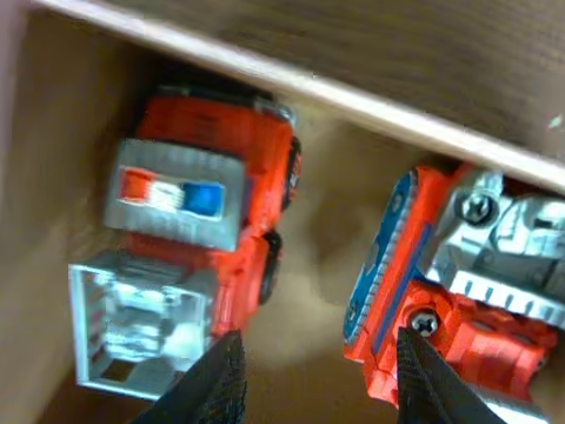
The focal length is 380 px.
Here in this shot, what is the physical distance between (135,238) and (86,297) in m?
0.021

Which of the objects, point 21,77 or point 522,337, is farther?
point 522,337

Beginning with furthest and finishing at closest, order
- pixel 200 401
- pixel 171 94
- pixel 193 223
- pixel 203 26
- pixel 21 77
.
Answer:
1. pixel 203 26
2. pixel 171 94
3. pixel 193 223
4. pixel 21 77
5. pixel 200 401

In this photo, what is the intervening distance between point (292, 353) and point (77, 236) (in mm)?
115

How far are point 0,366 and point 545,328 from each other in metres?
0.172

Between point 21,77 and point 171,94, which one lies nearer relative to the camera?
point 21,77

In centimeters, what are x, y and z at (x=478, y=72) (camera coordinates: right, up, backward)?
(8.5, 6.1, -15.9)

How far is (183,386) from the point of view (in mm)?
67

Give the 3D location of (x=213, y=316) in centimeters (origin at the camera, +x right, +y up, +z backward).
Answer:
(-2.1, -3.2, -11.8)

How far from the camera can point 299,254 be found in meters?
0.182

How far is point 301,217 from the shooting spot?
177 millimetres

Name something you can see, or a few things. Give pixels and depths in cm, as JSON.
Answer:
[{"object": "car", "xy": [465, 283], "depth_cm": 11.4}, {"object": "truck", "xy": [200, 201], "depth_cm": 11.2}]

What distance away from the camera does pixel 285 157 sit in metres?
0.141

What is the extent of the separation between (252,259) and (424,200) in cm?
6.7

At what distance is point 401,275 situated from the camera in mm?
142

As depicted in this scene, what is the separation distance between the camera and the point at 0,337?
0.386ft

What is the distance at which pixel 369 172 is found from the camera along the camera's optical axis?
170 millimetres

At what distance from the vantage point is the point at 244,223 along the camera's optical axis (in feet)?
0.408
